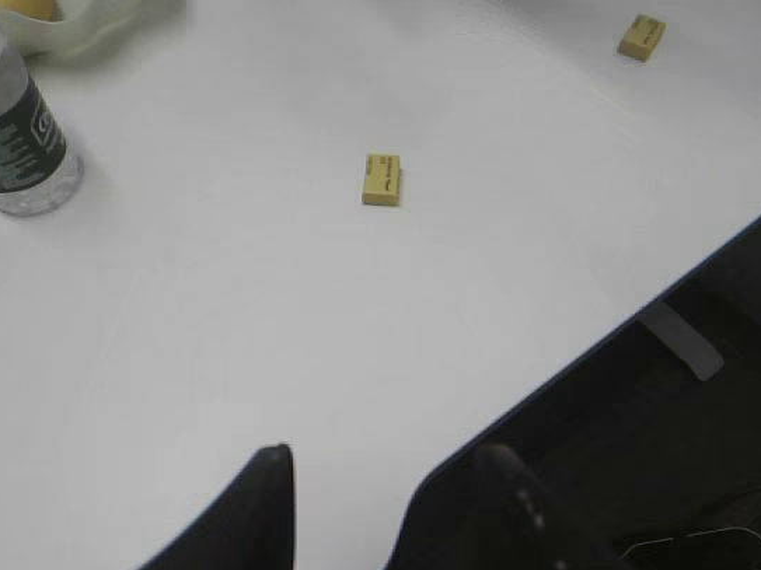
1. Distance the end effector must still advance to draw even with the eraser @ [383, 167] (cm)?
Approximately 32.4 centimeters.
